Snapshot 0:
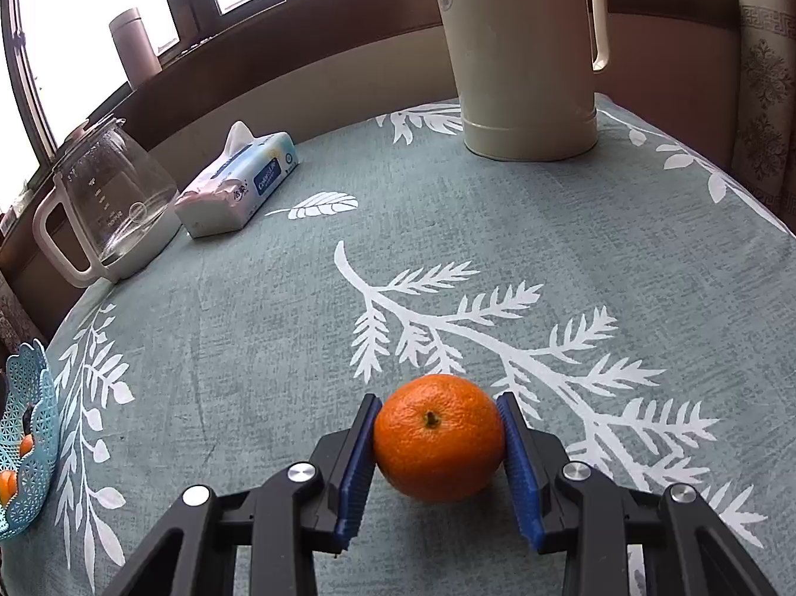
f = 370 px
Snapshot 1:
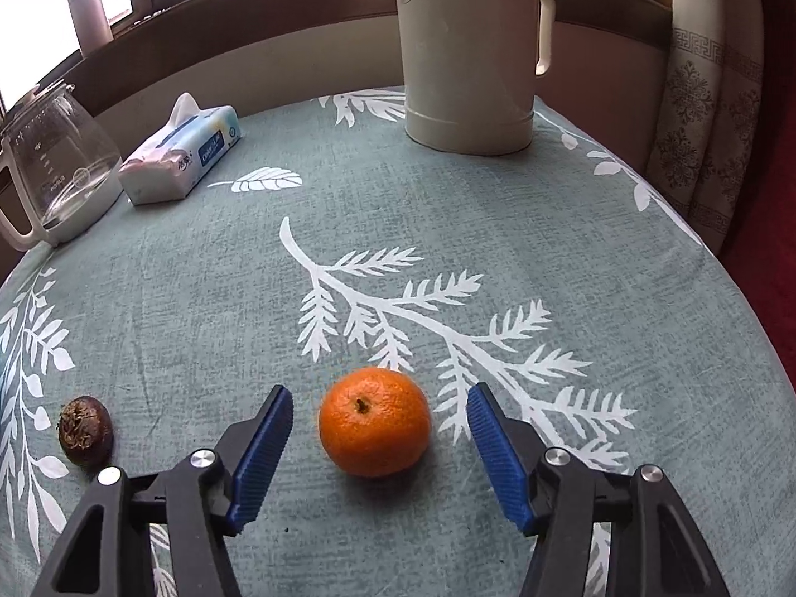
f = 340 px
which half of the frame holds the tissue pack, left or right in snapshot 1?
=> left
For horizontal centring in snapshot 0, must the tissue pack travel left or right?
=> right
